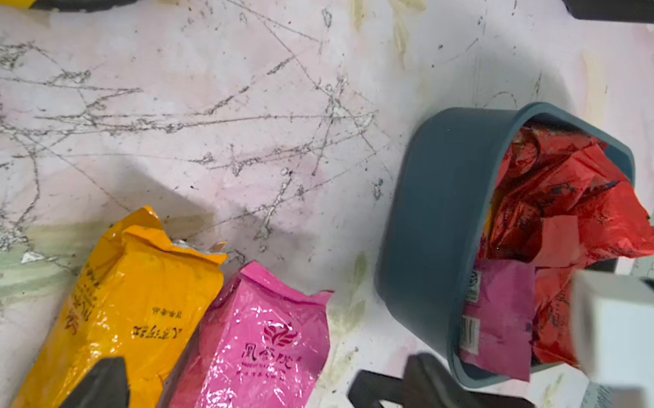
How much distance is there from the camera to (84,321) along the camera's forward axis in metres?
0.156

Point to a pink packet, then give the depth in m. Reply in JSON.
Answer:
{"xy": [498, 320], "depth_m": 0.258}

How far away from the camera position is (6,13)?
5.28 inches

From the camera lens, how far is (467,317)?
0.268 m

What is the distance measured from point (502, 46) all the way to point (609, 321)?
24.4 cm

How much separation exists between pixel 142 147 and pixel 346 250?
15.0 centimetres

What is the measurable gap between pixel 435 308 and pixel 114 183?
18.6 cm

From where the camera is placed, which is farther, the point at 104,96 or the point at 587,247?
the point at 587,247

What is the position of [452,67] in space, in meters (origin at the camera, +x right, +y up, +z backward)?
(0.086, 0.092, -0.318)

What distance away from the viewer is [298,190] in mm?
251

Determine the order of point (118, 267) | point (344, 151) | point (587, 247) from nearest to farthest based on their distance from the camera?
point (118, 267) < point (344, 151) < point (587, 247)

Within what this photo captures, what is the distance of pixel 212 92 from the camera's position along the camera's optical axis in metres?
0.198

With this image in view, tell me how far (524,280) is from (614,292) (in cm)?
9.2

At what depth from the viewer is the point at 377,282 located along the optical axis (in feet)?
1.062

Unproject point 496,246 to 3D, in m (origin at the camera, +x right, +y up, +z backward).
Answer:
(0.113, -0.024, -0.333)

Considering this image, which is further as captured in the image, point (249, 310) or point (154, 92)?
point (249, 310)

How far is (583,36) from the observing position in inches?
17.59

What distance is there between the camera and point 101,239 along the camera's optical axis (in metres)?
0.167
